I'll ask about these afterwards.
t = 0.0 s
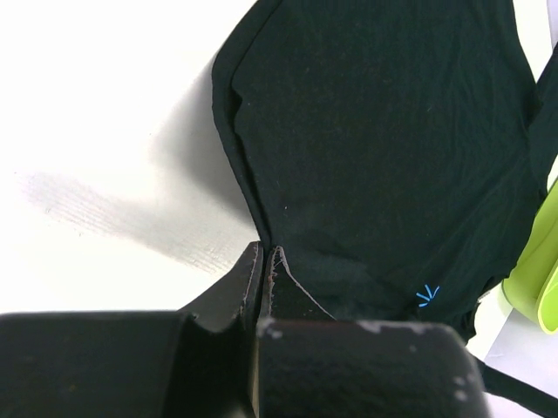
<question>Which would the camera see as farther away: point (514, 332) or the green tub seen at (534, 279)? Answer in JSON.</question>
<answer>{"result": "point (514, 332)"}</answer>
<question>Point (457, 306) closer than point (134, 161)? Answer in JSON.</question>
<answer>{"result": false}</answer>
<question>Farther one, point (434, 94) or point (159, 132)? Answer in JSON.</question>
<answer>{"result": "point (434, 94)"}</answer>
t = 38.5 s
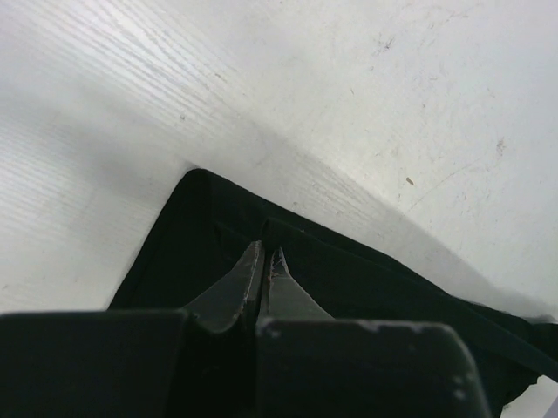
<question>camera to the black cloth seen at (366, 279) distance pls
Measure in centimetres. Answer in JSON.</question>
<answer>{"result_cm": 34.1}</answer>
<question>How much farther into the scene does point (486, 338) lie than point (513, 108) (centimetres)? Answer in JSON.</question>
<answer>{"result_cm": 11.8}</answer>
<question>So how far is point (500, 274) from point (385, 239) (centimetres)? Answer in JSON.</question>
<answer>{"result_cm": 23.1}</answer>
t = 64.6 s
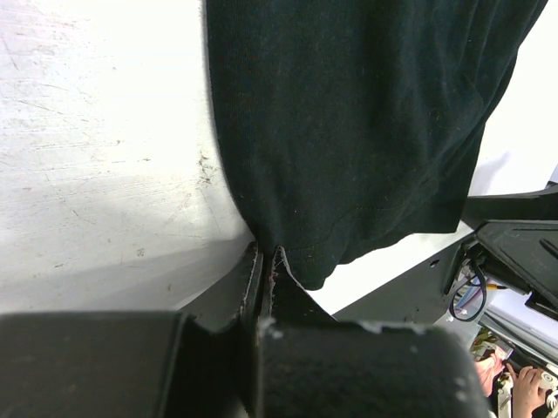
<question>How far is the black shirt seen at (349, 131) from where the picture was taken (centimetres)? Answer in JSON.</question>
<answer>{"result_cm": 15.5}</answer>
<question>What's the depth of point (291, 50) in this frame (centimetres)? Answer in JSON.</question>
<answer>{"result_cm": 11.7}</answer>
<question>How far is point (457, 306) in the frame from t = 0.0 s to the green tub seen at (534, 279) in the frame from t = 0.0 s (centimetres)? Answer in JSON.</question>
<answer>{"result_cm": 21.0}</answer>
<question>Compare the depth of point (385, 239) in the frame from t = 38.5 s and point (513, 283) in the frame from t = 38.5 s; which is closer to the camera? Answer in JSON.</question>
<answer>{"result": "point (385, 239) in the frame from t = 38.5 s"}</answer>
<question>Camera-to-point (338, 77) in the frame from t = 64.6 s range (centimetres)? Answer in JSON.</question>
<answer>{"result_cm": 13.8}</answer>
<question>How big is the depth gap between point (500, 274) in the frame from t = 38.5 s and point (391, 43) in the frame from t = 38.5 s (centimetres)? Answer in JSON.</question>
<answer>{"result_cm": 18.3}</answer>
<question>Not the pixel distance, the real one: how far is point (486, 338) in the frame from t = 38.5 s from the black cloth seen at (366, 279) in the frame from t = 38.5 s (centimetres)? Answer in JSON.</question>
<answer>{"result_cm": 27.1}</answer>
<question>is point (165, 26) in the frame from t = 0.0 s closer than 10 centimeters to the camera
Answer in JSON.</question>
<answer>{"result": false}</answer>
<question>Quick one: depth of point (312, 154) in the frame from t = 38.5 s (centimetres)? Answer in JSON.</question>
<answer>{"result_cm": 27.4}</answer>
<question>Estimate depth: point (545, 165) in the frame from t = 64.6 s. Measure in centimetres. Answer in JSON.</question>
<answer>{"result_cm": 49.0}</answer>
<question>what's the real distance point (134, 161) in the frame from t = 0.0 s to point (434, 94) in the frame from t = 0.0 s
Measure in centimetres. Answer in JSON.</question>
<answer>{"result_cm": 33.8}</answer>
